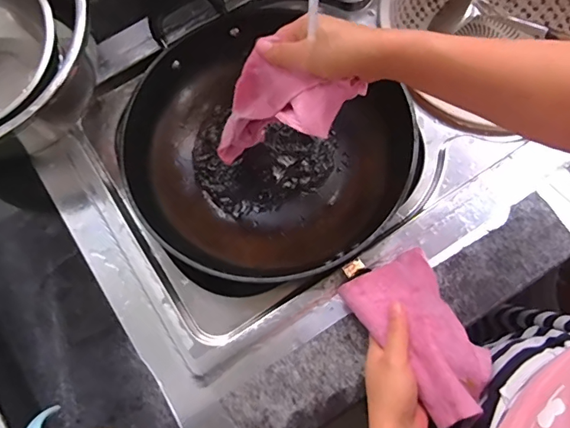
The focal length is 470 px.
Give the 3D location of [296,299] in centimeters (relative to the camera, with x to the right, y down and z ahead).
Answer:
(1.3, 9.4, 51.5)

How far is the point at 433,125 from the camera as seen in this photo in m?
0.58

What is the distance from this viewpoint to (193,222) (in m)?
0.58

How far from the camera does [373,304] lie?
1.525ft

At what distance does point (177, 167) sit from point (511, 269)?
423mm

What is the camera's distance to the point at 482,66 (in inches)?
14.15

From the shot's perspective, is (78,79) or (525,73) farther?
(78,79)

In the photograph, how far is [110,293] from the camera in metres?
0.53

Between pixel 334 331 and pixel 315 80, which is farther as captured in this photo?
pixel 334 331

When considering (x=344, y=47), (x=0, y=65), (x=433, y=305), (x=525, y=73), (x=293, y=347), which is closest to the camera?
(x=525, y=73)

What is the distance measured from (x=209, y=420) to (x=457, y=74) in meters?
0.42

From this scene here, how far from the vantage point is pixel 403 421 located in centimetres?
40.0

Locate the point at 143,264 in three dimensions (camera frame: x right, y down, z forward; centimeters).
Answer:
(-16.0, 5.7, 53.6)

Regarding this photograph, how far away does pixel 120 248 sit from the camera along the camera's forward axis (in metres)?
0.54

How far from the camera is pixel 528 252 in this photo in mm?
526

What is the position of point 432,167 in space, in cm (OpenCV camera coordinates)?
(18.0, -5.7, 56.5)

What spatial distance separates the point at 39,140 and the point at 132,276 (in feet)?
0.62

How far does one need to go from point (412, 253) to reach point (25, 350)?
0.44m

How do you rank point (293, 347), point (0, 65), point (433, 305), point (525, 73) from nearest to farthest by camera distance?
point (525, 73) < point (433, 305) < point (293, 347) < point (0, 65)

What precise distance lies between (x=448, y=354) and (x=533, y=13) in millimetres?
556

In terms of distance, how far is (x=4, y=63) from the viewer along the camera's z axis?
607 mm

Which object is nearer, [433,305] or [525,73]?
[525,73]

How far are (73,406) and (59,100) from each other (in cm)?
33.9
